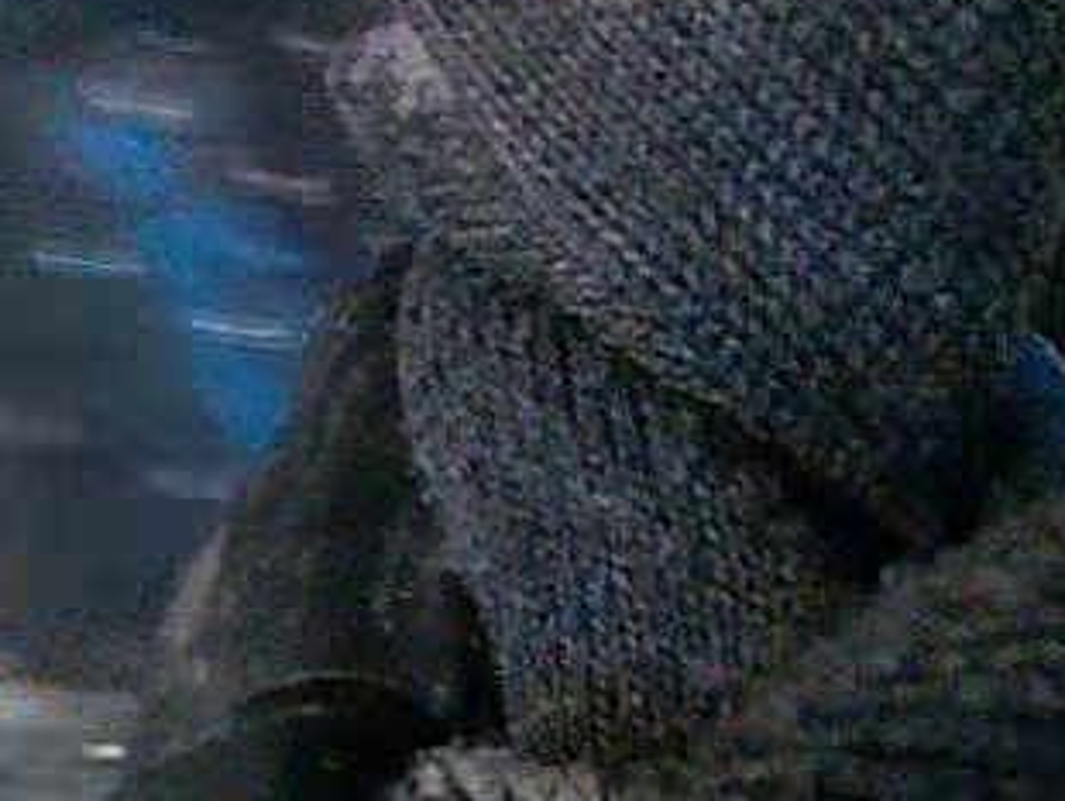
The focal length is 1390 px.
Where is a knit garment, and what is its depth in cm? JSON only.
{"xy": [644, 558], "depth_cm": 5.6}
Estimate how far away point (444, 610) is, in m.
0.06
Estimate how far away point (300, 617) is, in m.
0.06
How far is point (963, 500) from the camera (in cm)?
6.1
